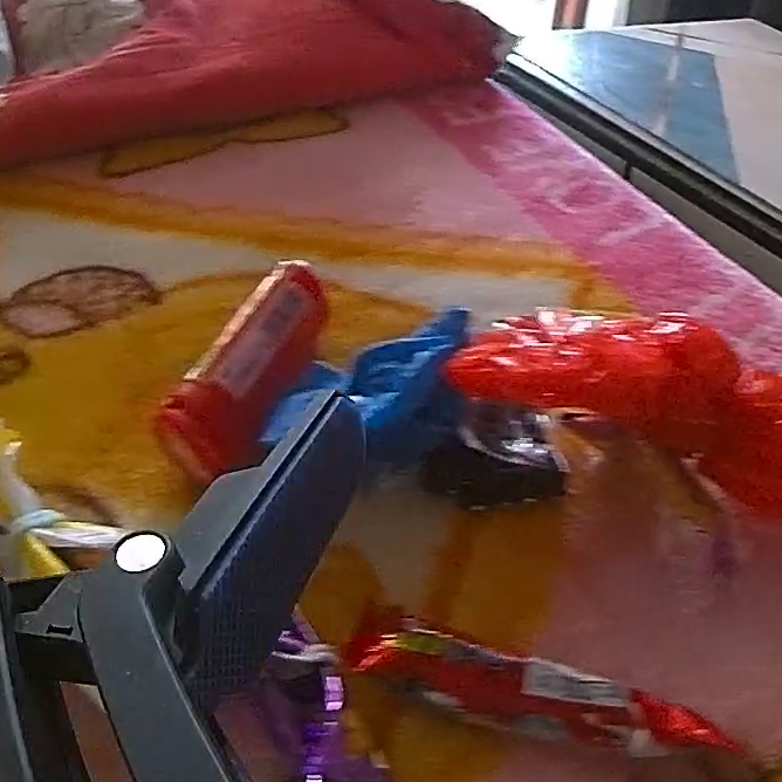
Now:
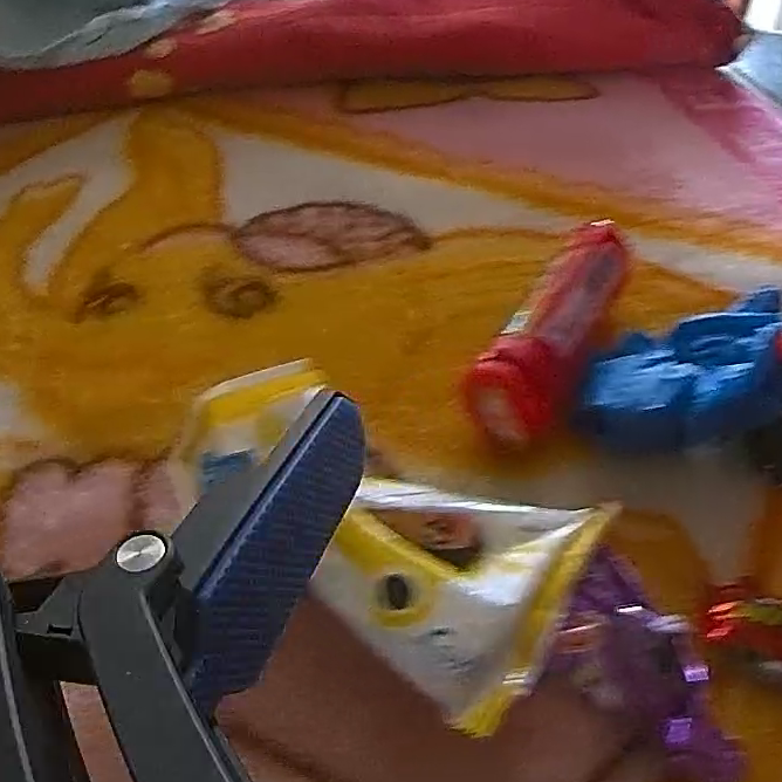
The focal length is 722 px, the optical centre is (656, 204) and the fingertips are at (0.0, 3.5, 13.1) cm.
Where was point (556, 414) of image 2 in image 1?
[236, 453]
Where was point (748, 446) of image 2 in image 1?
[425, 472]
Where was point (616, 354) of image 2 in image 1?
[302, 389]
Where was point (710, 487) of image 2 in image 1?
[394, 515]
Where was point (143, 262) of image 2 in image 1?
out of view
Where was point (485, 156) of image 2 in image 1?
[227, 203]
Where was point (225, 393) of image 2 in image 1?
out of view
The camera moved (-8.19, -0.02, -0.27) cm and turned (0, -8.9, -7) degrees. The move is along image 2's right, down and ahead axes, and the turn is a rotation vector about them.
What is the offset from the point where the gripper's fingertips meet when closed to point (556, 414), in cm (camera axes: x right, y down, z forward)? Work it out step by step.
In image 1: (236, 453)
Lens distortion: too large to triangulate
Depth by eye: about 21.6 cm
Right of the camera: about -3.1 cm
Down from the camera: about 6.5 cm
From the fingertips = (right, down, depth) - fingertips = (-3.1, 6.5, 21.6) - (0.0, 3.5, 13.1) = (-3.1, 3.0, 8.5) cm
Between the fingers? no
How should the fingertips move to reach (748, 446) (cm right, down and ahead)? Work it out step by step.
In image 1: (425, 472)
Lens distortion: too large to triangulate
Depth by eye: about 23.0 cm
Right of the camera: about 3.1 cm
Down from the camera: about 8.1 cm
From the fingertips = (right, down, depth) - fingertips = (3.1, 8.1, 23.0) - (0.0, 3.5, 13.1) = (3.1, 4.6, 9.9) cm
Between the fingers? no
